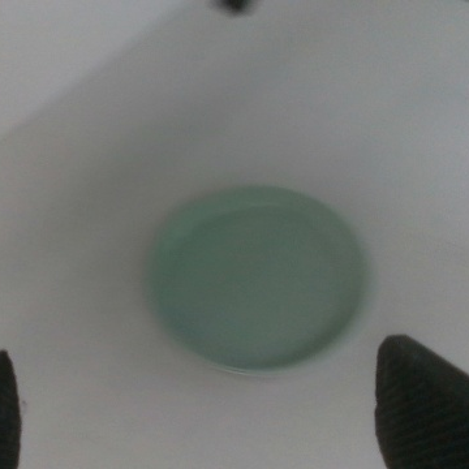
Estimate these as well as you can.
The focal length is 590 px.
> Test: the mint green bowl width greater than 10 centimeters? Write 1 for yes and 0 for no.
1
